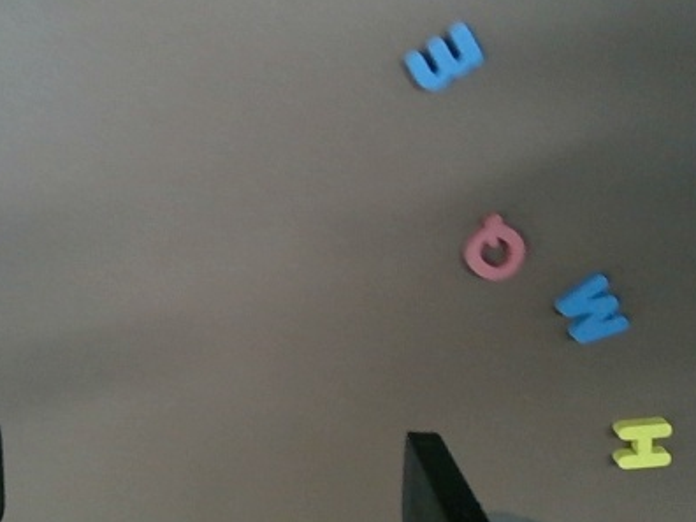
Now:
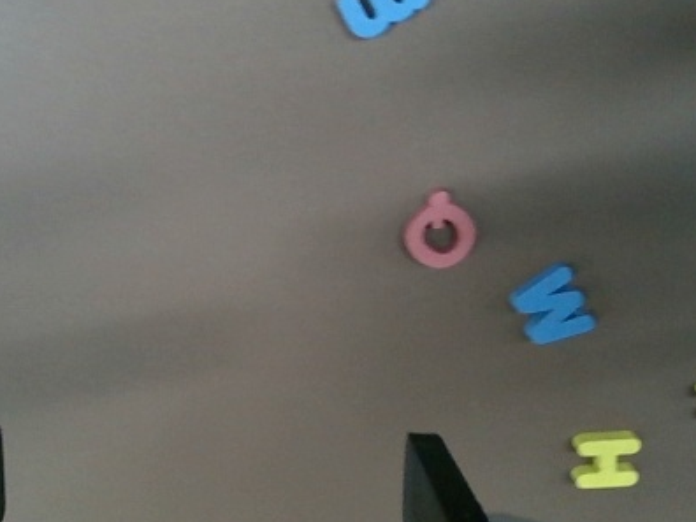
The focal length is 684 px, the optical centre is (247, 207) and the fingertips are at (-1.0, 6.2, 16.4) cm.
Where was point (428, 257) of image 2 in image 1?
[484, 270]
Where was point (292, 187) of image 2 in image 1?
[367, 214]
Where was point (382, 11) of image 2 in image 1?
[443, 66]
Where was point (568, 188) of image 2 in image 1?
[603, 209]
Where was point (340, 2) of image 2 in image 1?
[407, 59]
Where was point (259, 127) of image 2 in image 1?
[338, 164]
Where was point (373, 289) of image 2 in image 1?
[437, 299]
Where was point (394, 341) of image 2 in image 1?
[456, 344]
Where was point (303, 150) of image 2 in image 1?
[376, 182]
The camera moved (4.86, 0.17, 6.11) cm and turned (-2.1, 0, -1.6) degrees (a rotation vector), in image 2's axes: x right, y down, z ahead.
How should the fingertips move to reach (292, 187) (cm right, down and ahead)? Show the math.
In image 1: (367, 214)
Lens distortion: small
With the camera's turn undone = (367, 214) rotated by (2.1, 0, 1.6) degrees = (367, 192)
Disparity in x = 367 - 292 = 75 px
Pixels from centre = 367 - 247 = 120 px
Depth = (focal length * move right - pixels from centre * move ahead) / disparity = (684 * 4.86 - 120 * 6.11) / 75 = (3324.24 - 733.2) / 75 = 2591.04 / 75 = 34.5 cm
Right of the camera = (x - centre x) * depth / focal length = (292 - 247) * 34.5 / 684 = 2.3 cm
Down from the camera = (y - centre y) * depth / focal length = (187 - 207) * 34.5 / 684 = -1.0 cm
From the fingertips = (right, down, depth) - fingertips = (2.3, -1.0, 34.5) - (-1.0, 6.2, 16.4) = (3.3, -7.2, 18.1) cm
Would closing now pinch that exact spot? no
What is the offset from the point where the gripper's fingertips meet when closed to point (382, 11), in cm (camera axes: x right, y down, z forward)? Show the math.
In image 1: (443, 66)
Lens distortion: small
With the camera's turn undone = (443, 66) rotated by (2.1, 0, 1.6) degrees = (449, 45)
Disparity in x = 449 - 382 = 67 px
Pixels from centre = 449 - 247 = 202 px
Depth = (focal length * move right - pixels from centre * move ahead) / disparity = (684 * 4.86 - 202 * 6.11) / 67 = (3324.24 - 1234.22) / 67 = 2090.02 / 67 = 31.2 cm
Right of the camera = (x - centre x) * depth / focal length = (382 - 247) * 31.2 / 684 = 6.2 cm
Down from the camera = (y - centre y) * depth / focal length = (11 - 207) * 31.2 / 684 = -8.9 cm
From the fingertips = (right, down, depth) - fingertips = (6.2, -8.9, 31.2) - (-1.0, 6.2, 16.4) = (7.2, -15.1, 14.8) cm
Would closing now pinch that exact spot? no
